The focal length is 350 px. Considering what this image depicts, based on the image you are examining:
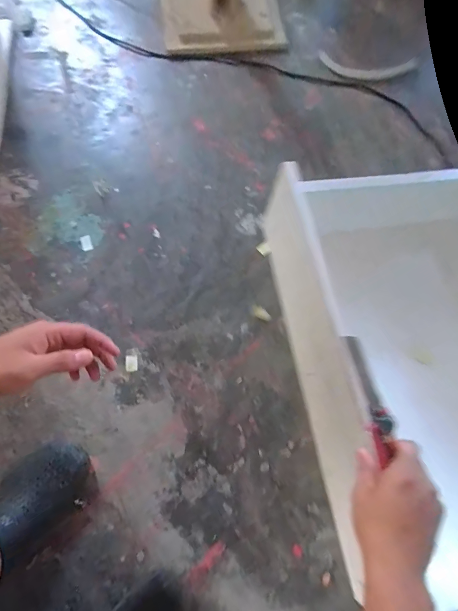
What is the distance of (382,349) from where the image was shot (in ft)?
2.920

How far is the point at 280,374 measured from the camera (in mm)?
650

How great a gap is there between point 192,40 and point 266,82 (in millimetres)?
214

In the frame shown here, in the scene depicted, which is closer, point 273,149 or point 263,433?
point 263,433

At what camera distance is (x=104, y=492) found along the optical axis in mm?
590

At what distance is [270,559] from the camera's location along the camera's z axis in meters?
0.559

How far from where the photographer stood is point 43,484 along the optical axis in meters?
0.557

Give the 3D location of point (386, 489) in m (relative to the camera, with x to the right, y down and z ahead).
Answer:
(0.163, 0.190, 0.365)

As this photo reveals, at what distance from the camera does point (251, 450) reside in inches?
24.29

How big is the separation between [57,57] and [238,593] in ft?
4.127

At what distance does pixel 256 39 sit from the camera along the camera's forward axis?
2.946 feet

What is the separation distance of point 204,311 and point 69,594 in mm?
500

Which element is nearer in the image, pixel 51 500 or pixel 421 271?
pixel 51 500

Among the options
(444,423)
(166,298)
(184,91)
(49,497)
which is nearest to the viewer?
(49,497)

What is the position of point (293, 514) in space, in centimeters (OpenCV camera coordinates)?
(10.7, 34.6, 58.4)

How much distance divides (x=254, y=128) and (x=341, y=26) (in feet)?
1.354

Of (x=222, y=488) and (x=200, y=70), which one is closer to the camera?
(x=222, y=488)

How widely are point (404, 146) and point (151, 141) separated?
1.962 feet

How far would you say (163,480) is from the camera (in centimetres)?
59.7

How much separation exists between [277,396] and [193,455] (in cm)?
18.0

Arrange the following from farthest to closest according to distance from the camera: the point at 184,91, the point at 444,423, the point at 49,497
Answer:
1. the point at 184,91
2. the point at 444,423
3. the point at 49,497

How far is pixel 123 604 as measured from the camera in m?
0.529

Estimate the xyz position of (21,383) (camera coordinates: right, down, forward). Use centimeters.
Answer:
(-21.2, 8.0, 36.1)
